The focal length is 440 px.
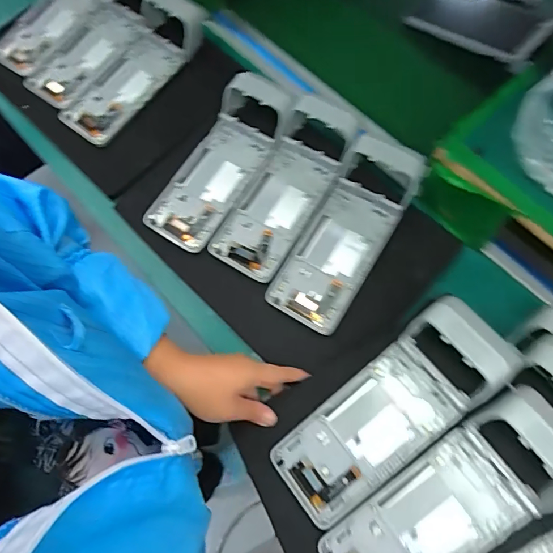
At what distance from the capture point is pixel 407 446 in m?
0.385

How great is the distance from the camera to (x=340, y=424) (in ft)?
1.323

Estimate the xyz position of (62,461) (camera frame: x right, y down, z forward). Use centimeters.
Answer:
(-12.1, 10.5, 24.9)

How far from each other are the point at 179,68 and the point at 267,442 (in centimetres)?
47.1

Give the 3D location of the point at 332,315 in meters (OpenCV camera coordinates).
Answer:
(0.060, 0.041, 0.464)

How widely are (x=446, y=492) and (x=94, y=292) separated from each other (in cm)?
34.2

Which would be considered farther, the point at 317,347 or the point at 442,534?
the point at 317,347

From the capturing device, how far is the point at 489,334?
0.365 metres

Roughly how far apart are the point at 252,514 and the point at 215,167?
2.845 ft

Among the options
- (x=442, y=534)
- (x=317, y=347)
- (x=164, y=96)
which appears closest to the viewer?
(x=442, y=534)

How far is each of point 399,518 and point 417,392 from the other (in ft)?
0.345

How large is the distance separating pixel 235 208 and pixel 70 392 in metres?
0.328

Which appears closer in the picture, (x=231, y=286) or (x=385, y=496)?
(x=385, y=496)

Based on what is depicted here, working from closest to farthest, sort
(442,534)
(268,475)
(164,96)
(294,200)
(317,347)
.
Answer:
(442,534), (268,475), (317,347), (294,200), (164,96)

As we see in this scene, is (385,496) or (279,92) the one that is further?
(279,92)

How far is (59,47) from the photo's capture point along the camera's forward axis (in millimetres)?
627

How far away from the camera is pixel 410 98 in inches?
26.09

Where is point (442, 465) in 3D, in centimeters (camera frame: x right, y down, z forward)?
(14.2, 16.1, 37.4)

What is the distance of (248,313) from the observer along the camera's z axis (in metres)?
0.476

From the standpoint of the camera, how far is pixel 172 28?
56.2 centimetres

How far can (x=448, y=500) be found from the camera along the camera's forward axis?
0.369 m

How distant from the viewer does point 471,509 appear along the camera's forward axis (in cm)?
36.5

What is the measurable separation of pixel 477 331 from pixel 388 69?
1.429ft
